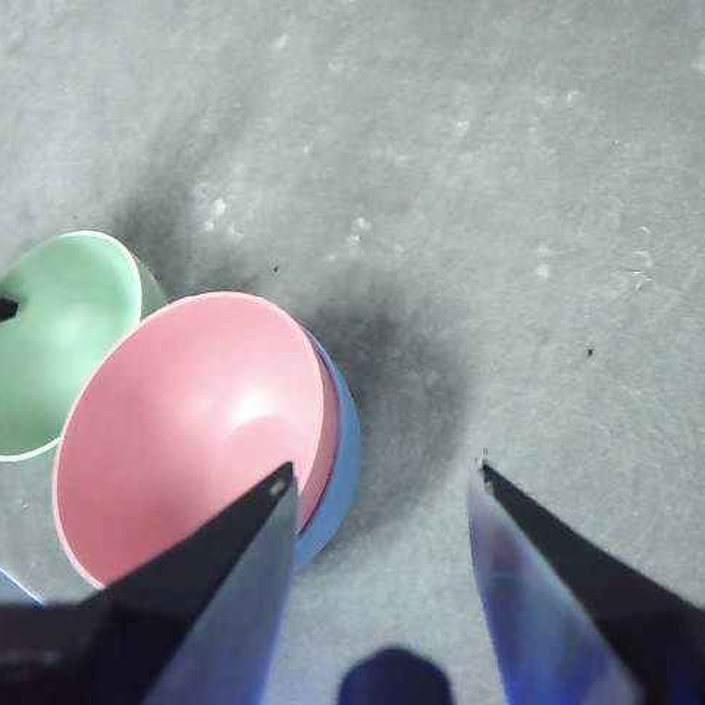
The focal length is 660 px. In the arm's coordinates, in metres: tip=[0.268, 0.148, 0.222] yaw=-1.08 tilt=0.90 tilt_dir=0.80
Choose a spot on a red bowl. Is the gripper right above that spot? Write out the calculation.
Red bowl: pixel (182, 426)
Spot straight below the gripper: (540, 603)
Offset right in the image ≈ -0.189 m
Offset up in the image ≈ 0.098 m
Image right, in the arm's axes = (cos(yaw), sin(yaw)) = (cos(-1.08), sin(-1.08)) = (0.471, -0.882)
Image up, in the arm's axes = (-sin(yaw), cos(yaw)) = (0.882, 0.471)
Move = offset right × image right + offset up × image up = -0.189 × (0.471, -0.882) + 0.098 × (0.882, 0.471) = (-0.003, 0.213) m
Target = tip + move = (0.268, 0.148) + (-0.003, 0.213) = (0.265, 0.361) m
Distance to move = √((-0.003)² + 0.213²) = 0.213 m
Lined up (within 0.02 m)? 0.213 ≥ 0.02, so no
